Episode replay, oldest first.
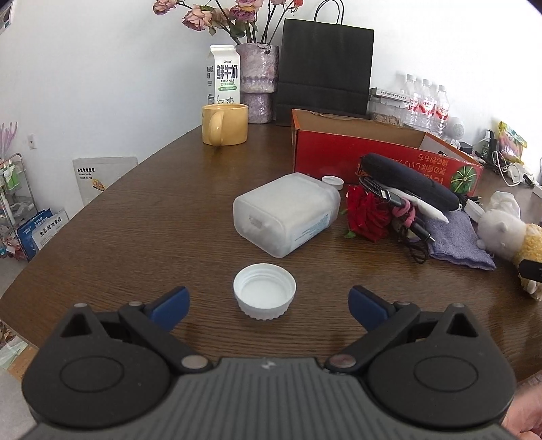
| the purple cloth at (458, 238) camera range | 22 cm |
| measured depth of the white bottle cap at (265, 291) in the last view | 16 cm |
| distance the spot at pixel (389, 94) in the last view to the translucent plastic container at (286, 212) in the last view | 55 cm |
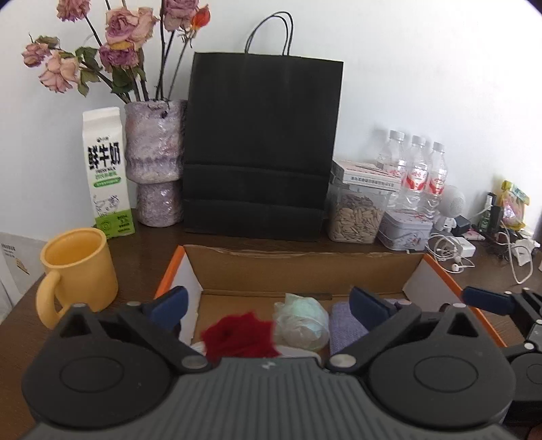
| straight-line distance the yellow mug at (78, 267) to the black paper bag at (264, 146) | 32 cm |
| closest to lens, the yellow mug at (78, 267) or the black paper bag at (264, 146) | The yellow mug |
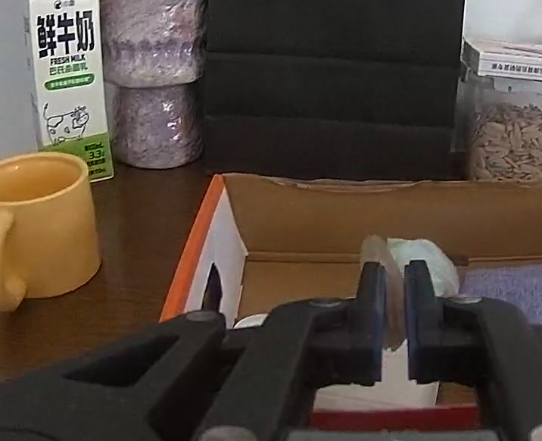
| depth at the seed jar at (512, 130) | 53 cm |
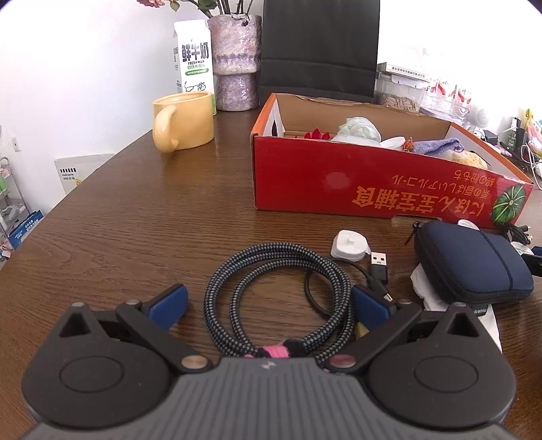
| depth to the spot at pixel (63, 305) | 14 cm |
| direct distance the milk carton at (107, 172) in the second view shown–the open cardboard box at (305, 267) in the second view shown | 35 cm |
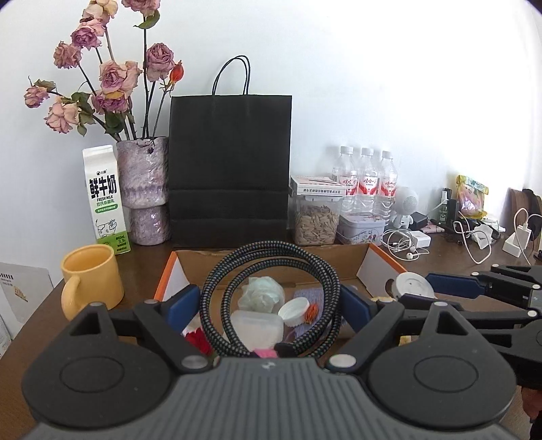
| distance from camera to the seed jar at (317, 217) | 54 cm |
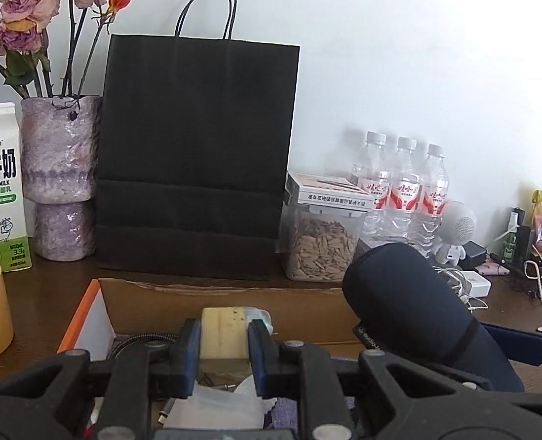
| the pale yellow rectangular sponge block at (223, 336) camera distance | 13 cm |
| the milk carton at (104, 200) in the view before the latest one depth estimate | 43 cm |
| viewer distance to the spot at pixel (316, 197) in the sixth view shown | 43 cm |
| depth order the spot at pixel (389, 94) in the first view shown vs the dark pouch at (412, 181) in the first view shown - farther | The spot at pixel (389, 94) in the first view shown |
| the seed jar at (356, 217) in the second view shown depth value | 44 cm |
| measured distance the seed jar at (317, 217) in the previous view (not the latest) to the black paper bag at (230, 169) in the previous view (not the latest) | 21 cm |
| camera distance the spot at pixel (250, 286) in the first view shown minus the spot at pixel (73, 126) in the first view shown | -65 cm |
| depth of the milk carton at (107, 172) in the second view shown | 35 cm |
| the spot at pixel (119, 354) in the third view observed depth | 9 cm |
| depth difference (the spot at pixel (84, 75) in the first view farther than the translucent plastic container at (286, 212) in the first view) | 49 cm |
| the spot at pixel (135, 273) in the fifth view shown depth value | 42 cm |
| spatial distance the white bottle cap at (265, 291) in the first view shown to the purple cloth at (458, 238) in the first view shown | 22 cm |
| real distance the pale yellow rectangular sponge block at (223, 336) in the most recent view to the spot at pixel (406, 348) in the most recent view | 9 cm |
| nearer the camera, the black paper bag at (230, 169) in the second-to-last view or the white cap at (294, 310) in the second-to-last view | The white cap |
